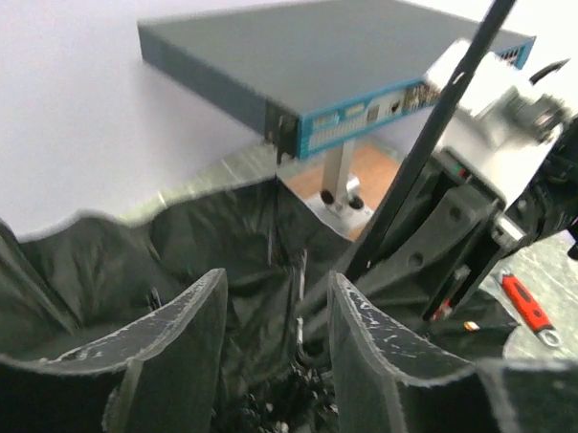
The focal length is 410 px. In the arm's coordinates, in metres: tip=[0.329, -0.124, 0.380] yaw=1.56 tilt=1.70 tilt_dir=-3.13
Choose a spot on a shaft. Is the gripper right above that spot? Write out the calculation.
Shaft: pixel (425, 144)
Going straight down, the gripper lands at: (267, 335)
Gap right in the picture ≈ 0.066 m
Gap up in the picture ≈ 0.078 m
Picture right, in the arm's axes = (cos(yaw), sin(yaw)) = (cos(1.56), sin(1.56)) = (0.011, 1.000)
Picture up, in the arm's axes = (-sin(yaw), cos(yaw)) = (-1.000, 0.011)
Move = gap right × picture right + gap up × picture up = 0.066 × (0.011, 1.000) + 0.078 × (-1.000, 0.011) = (-0.077, 0.067) m
Goal = tip + move = (0.329, -0.124) + (-0.077, 0.067) = (0.252, -0.057) m
Distance to move = √((-0.077)² + 0.067²) = 0.102 m
Lined up (within 0.02 m)? 0.102 ≥ 0.02, so no
